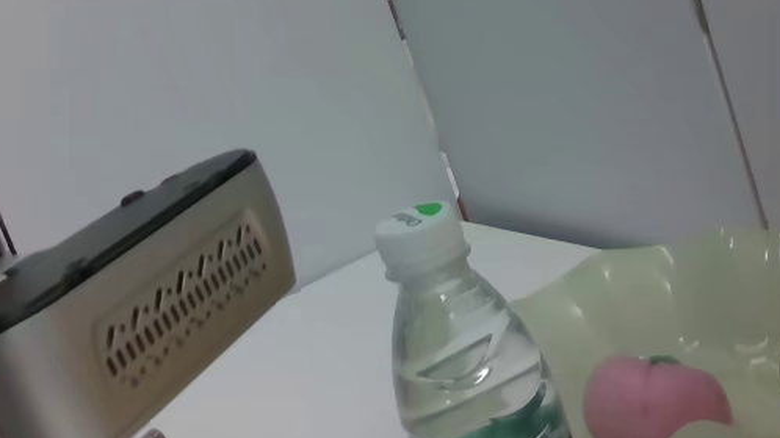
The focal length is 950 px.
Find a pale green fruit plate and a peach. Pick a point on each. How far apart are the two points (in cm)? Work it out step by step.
Pale green fruit plate: pixel (727, 290), depth: about 54.0 cm
Peach: pixel (652, 396), depth: about 43.4 cm
Gap in the image plane: about 7.9 cm
Depth gap = 54.0 - 43.4 = 10.6 cm
Distance = sqrt(gap in the image plane^2 + depth gap^2) = sqrt(7.9^2 + 10.6^2) = 13.2 cm
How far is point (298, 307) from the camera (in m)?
0.85
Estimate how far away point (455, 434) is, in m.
0.34
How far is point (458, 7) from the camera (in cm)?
82.0
